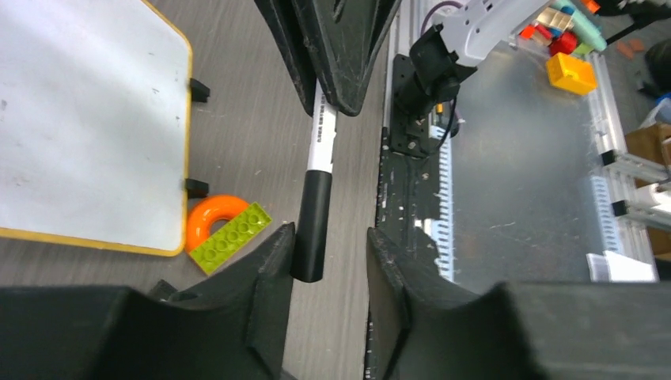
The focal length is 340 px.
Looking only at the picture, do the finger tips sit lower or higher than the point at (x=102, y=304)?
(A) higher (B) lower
(A) higher
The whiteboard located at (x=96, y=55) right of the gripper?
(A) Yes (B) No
(B) No
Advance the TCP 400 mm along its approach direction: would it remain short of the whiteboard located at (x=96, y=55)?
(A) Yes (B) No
(B) No
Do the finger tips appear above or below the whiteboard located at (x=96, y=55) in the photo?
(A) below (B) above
(A) below
